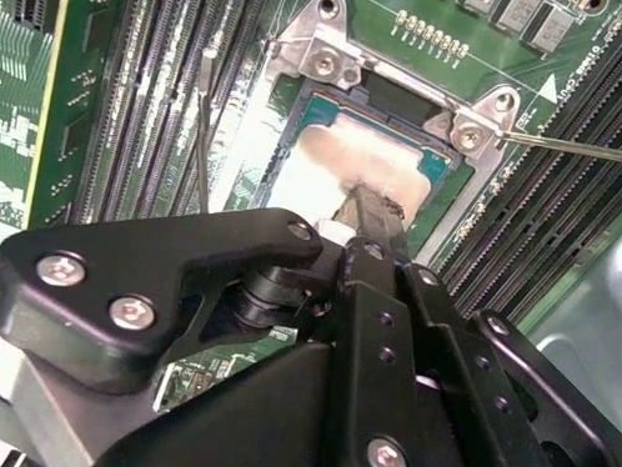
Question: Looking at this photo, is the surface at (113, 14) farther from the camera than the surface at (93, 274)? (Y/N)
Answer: Y

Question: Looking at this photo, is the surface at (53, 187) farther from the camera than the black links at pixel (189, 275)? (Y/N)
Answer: Y

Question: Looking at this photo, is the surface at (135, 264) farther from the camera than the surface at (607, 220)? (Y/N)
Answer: N

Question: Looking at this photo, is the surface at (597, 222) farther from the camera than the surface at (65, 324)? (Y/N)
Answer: Y

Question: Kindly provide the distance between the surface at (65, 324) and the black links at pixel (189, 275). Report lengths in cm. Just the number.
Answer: 2.4

